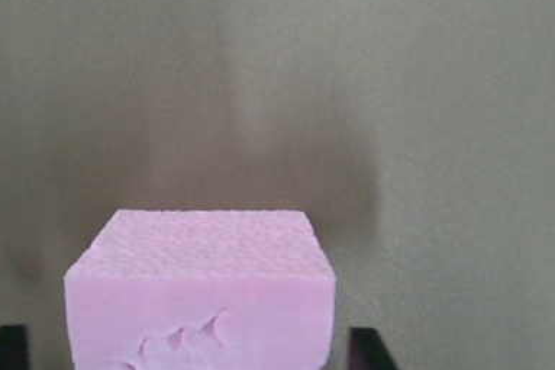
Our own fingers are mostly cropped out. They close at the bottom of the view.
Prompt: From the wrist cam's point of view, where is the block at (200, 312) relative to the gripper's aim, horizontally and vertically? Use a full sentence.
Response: Along its own axes, the gripper should go toward the block at (200, 312) by 6 mm right and 31 mm up.

